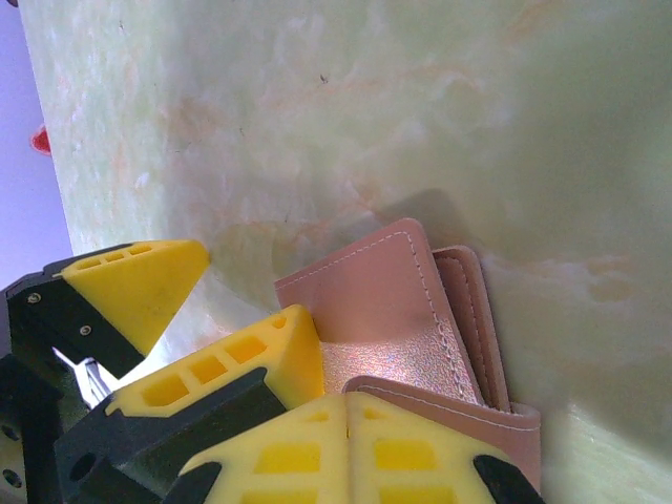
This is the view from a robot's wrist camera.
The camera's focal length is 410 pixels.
- Using depth, how far is the spot at (x=475, y=37) from the spot at (x=107, y=415)? In cm, please.
- ~12.5 centimetres
- Can you tell me whether the spot at (x=544, y=106) or the spot at (x=226, y=209) is closer to the camera?
- the spot at (x=544, y=106)
- depth of the spot at (x=475, y=37)
In cm, please.
- ~9.0 centimetres
- whats closer to the camera the spot at (x=422, y=243) or the spot at (x=28, y=324)
- the spot at (x=422, y=243)
- Taking depth into account, what's the distance between the spot at (x=28, y=324) and the spot at (x=226, y=209)? In cm, please.
- ~9.6 centimetres
- What distance separates the spot at (x=107, y=415) from the camera? In cm, please.
- ~10.0 centimetres
- Length of the straight line joining the spot at (x=422, y=243) and the spot at (x=585, y=442)? In cm, please.
- ~5.8 centimetres
